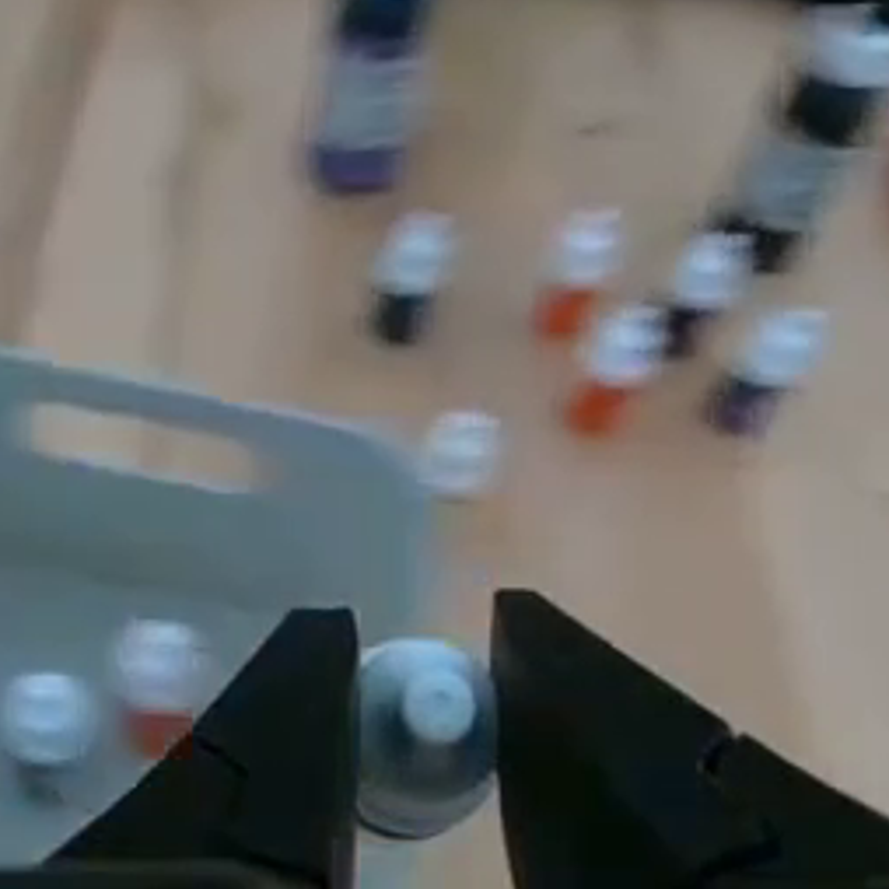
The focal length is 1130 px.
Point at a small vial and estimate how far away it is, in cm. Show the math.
Location: (775, 365)
Edges: (724, 433), (807, 312)
Size in pixels = √((807 − 724)² + (433 − 312)²) = 147 px
Actual size ≈ 4.6 cm
Distance = focal length × actual size / size in pixels = 1130 × 4.6 / 147 = 35.4 cm
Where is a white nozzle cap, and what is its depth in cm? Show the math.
Location: (43, 705)
Edges: (1, 719), (92, 719)
Size in pixels = 92 − 1 = 91 px
Actual size ≈ 2.1 cm
Distance = focal length × actual size / size in pixels = 1130 × 2.1 / 91 = 26.1 cm
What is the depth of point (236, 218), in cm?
40.2
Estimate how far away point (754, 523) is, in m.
0.35
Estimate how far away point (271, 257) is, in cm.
39.1
